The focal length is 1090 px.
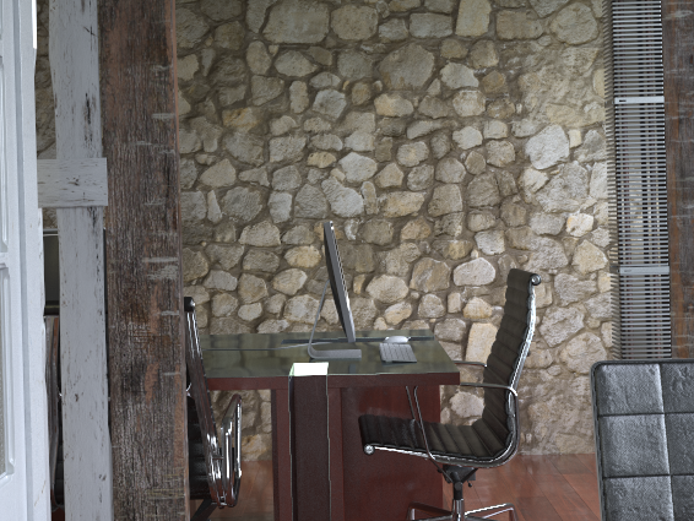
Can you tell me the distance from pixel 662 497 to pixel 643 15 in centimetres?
109

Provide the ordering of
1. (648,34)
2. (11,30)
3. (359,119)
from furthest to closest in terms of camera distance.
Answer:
(359,119), (648,34), (11,30)

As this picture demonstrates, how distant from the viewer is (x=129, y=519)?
8.82 feet

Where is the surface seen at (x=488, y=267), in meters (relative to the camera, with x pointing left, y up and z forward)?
(-0.72, -0.04, 5.54)

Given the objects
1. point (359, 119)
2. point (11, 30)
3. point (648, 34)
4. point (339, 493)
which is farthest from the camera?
point (359, 119)

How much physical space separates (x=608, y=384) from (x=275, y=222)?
343 cm

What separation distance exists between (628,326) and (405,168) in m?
3.04

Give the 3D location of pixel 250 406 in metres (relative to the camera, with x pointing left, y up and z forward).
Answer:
(0.49, -0.74, 5.57)

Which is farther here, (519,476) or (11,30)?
(519,476)

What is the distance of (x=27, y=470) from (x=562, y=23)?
400 centimetres

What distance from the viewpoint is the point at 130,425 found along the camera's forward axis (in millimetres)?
2681

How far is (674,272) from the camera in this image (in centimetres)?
257

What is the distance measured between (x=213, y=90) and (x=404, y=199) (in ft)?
3.68

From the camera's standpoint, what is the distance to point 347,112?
5.50 meters

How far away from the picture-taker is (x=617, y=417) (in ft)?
7.39

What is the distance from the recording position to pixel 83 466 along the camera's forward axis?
269 centimetres

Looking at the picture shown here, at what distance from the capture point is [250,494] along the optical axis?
490 cm

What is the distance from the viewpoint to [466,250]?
5.53 metres

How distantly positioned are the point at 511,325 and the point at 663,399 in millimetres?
1608

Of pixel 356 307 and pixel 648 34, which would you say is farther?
pixel 356 307

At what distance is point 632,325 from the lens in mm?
2575

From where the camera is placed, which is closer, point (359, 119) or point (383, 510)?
point (383, 510)

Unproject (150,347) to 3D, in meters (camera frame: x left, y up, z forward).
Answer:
(0.49, -0.21, 2.67)
